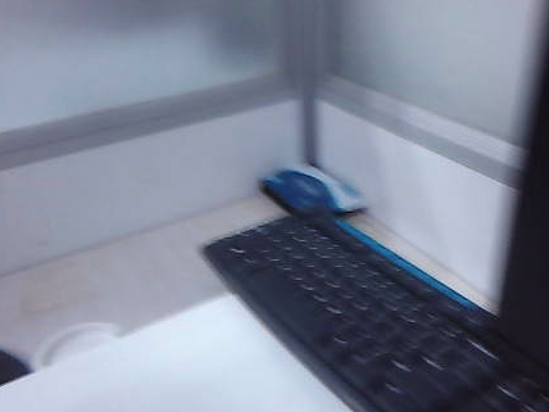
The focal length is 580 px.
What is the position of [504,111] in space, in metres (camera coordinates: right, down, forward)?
(0.196, -0.081, 0.498)

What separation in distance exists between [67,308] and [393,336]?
36.0cm

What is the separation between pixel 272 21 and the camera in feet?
2.363

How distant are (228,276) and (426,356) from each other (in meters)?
0.198

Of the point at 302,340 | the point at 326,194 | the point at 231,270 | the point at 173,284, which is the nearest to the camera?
the point at 302,340

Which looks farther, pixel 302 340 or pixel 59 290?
pixel 59 290

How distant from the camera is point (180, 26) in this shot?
668 millimetres

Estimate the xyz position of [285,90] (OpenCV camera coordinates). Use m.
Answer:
(0.014, -0.151, 0.767)

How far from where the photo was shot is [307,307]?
18.97 inches

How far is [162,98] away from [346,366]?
0.410 m

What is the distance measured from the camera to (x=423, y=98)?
1.919 feet

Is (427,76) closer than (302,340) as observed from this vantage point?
No

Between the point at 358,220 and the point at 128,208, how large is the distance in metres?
0.286

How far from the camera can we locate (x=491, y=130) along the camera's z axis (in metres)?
0.519

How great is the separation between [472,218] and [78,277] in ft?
1.427

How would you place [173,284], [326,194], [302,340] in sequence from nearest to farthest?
[302,340] < [173,284] < [326,194]

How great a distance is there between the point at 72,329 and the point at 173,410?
0.212 meters

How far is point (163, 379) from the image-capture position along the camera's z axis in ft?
1.486

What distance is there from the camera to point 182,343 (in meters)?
0.487

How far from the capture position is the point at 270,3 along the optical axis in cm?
70.9

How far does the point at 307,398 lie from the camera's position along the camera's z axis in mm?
422

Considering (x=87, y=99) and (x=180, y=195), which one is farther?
(x=180, y=195)

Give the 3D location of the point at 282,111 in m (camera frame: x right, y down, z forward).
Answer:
(0.011, -0.126, 0.778)
